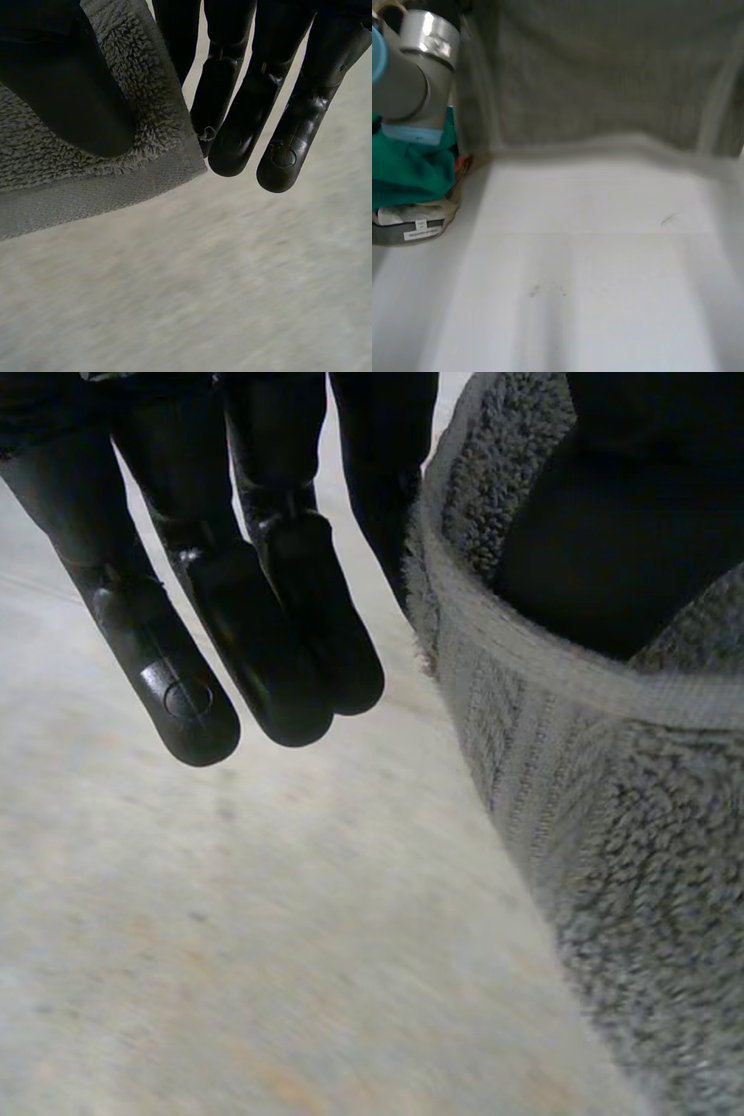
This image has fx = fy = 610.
**Question:** What's the camera's distance to the spot at (74, 975)? I need it in inches.
**Answer:** approx. 23.1 in

**Question:** Tell me how far into the scene the spot at (377, 891) sits, measured from the camera. I need it in inches.
**Answer:** approx. 20.7 in

**Question:** what's the real distance the spot at (104, 1009) to the spot at (412, 913)
I need it in inches.
**Answer:** approx. 12.3 in

**Question:** Can you tell if the spot at (411, 912) is more than 9 in away from the camera? (yes/no)
**Answer:** yes

**Question:** Please give distance of the spot at (74, 975) from the spot at (453, 834). I need it in inches.
**Answer:** approx. 15.7 in

**Question:** What's the range from the camera to the spot at (453, 834)? I need it in inches.
**Answer:** approx. 20.6 in

